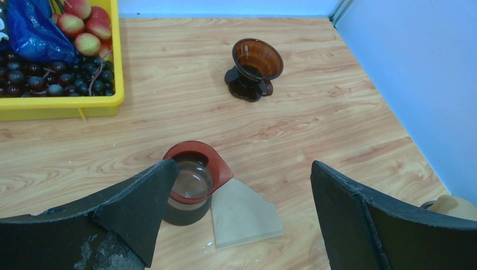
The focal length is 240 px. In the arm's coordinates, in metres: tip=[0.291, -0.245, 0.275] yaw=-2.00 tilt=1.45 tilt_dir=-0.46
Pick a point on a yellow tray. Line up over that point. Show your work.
Yellow tray: pixel (18, 108)
Where the gripper would land: (190, 236)
Error right in the image: about -0.253 m
Error up in the image: about 0.134 m
Image right, in the arm's axes = (cos(yaw), sin(yaw)) = (cos(-2.00), sin(-2.00)) = (-0.416, -0.909)
Image up, in the arm's axes = (-sin(yaw), cos(yaw)) = (0.909, -0.416)
Move = error right * image right + error up * image up = -0.253 * (-0.416, -0.909) + 0.134 * (0.909, -0.416) = (0.227, 0.174) m
Target = tip + move = (0.291, -0.245) + (0.227, 0.174) = (0.518, -0.071) m
Distance to move = sqrt(0.227^2 + 0.174^2) = 0.286 m
Lined up before the move (within 0.02 m)? 0.286 >= 0.02, so no
